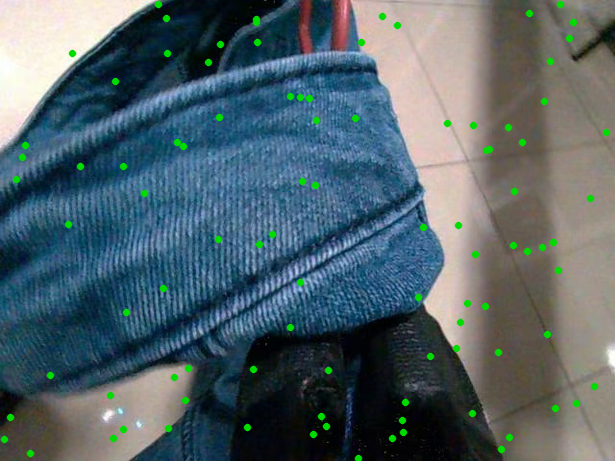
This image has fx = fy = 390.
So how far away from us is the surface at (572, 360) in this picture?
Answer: 83.7 cm
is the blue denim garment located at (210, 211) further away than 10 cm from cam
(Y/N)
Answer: N
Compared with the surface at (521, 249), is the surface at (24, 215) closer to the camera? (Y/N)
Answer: Y
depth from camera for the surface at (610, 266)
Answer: 94.4 cm
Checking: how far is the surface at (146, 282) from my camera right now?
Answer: 6.2 cm
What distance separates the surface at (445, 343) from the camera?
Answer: 7.2 cm
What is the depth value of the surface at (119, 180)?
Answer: 6.3 cm
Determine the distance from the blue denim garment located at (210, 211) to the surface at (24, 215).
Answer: 3.2 cm
